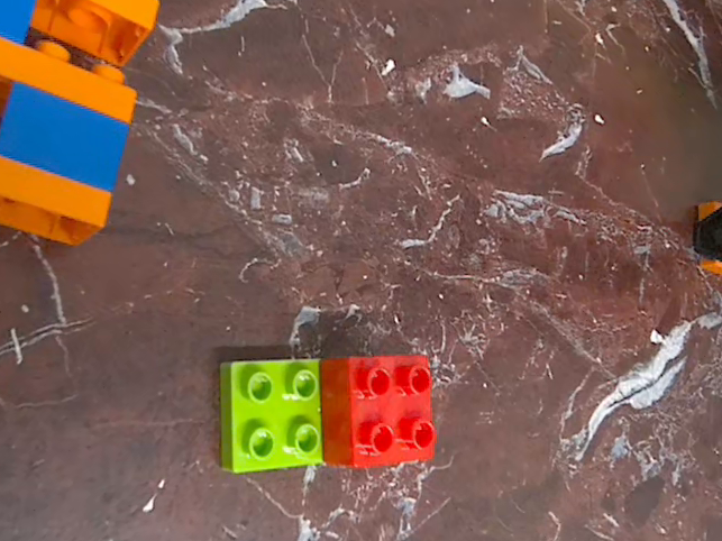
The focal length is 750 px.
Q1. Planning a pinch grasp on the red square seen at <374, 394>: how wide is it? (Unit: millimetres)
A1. 36 mm

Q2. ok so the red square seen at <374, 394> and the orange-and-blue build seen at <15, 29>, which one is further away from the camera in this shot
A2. The red square

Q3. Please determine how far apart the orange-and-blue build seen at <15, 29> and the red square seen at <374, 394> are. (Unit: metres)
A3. 0.143 m

